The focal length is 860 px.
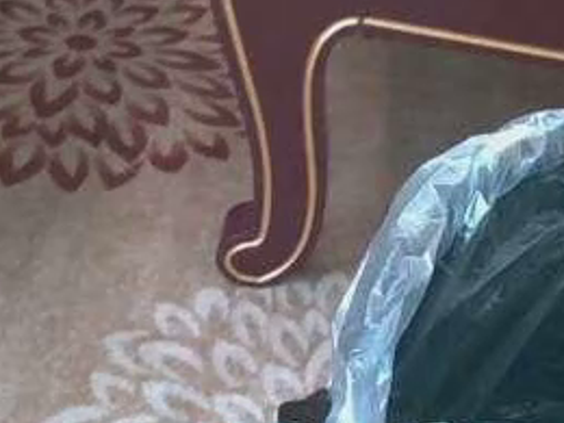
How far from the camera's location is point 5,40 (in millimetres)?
1118

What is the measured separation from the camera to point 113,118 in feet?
3.37

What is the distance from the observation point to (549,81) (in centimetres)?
120.1

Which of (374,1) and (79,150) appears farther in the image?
(79,150)

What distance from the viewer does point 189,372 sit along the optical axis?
77.1 cm

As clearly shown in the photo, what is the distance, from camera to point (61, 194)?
36.21 inches

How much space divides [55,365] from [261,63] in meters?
0.32

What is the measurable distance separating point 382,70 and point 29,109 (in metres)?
0.48

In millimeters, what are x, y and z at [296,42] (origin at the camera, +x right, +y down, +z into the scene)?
(11, -133, 673)

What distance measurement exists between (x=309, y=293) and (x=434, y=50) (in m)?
0.53

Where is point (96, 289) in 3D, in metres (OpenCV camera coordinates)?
(-0.179, 0.076, 0.829)

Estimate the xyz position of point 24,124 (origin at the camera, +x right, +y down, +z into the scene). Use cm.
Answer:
(-29.8, -10.0, 99.7)

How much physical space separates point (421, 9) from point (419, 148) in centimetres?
43.5

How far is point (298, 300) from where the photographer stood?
0.85m

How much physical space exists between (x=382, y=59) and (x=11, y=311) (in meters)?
0.65

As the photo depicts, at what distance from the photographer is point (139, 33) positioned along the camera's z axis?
1.17m

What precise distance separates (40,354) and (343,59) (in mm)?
625

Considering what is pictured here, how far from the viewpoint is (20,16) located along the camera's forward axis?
1162 mm

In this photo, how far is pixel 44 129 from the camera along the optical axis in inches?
39.20
